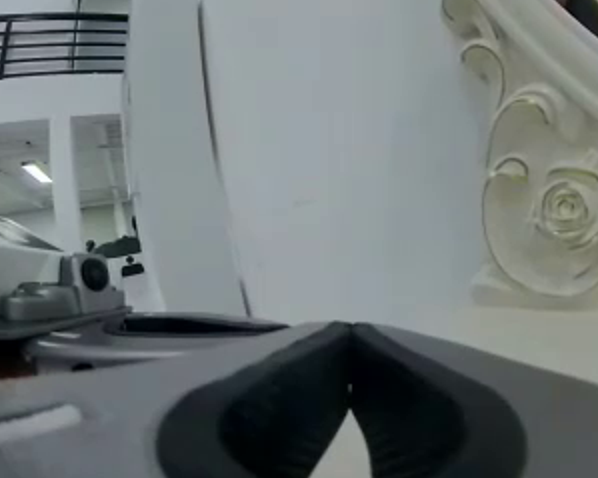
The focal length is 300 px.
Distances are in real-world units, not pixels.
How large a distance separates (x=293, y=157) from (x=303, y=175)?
0.158 feet

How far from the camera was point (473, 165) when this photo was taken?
0.286 meters

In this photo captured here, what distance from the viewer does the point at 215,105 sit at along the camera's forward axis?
92.8 centimetres

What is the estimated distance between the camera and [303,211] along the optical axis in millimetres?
598

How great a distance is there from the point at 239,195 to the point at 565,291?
79.8 centimetres

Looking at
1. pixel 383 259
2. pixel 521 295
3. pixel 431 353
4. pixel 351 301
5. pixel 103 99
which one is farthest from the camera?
pixel 103 99

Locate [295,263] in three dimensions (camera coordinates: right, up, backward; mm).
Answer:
(-9, -53, -670)

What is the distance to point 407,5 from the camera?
289 millimetres

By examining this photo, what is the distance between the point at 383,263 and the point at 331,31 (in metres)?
0.384

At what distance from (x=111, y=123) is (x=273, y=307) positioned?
310.5cm

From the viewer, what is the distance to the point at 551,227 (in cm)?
19.0

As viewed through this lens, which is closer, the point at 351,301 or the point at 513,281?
the point at 513,281

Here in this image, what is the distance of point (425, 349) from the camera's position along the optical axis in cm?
9.0

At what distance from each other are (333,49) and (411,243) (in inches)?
13.04

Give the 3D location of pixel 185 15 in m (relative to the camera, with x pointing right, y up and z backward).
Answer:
(-0.455, 0.788, -0.905)

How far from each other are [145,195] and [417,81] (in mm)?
825

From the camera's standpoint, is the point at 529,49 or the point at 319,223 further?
the point at 319,223

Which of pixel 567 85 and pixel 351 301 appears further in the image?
pixel 351 301

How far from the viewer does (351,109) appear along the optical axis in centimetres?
42.2

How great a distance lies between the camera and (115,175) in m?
3.711

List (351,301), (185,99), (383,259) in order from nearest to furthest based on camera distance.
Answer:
(383,259) < (351,301) < (185,99)

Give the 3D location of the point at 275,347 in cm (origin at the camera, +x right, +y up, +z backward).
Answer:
(-0.8, -3.3, -9.5)

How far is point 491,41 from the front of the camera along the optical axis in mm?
193
